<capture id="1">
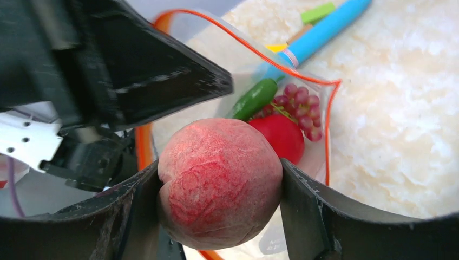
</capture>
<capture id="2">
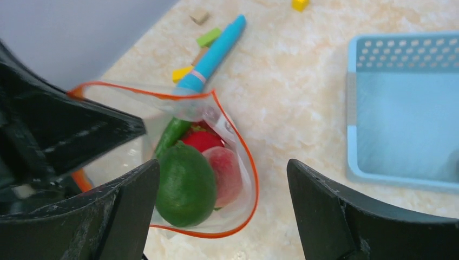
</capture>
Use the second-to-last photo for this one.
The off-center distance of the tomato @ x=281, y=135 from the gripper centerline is 2.6 inches right.
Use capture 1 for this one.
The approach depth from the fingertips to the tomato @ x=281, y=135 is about 3.9 inches.
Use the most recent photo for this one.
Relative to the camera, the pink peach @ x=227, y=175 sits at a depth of 10.4 inches.
